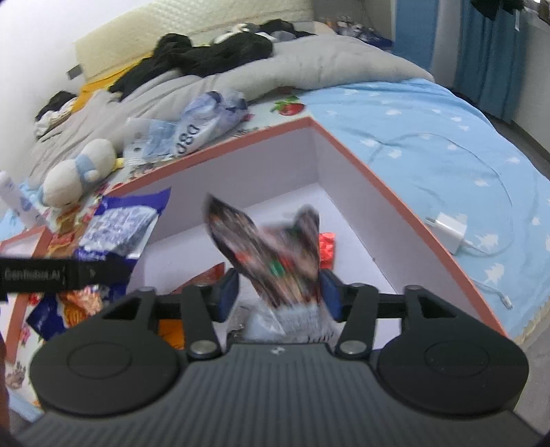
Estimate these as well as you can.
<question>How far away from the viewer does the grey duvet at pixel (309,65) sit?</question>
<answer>24.6 inches</answer>
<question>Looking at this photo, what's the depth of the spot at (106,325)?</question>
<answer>2.2 inches</answer>
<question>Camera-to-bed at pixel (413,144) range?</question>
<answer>17.1 inches</answer>
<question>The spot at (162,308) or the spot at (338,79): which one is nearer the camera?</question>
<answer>the spot at (162,308)</answer>
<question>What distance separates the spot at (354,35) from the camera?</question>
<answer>58.2 inches</answer>
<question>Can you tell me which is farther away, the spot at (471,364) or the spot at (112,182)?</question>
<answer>the spot at (112,182)</answer>
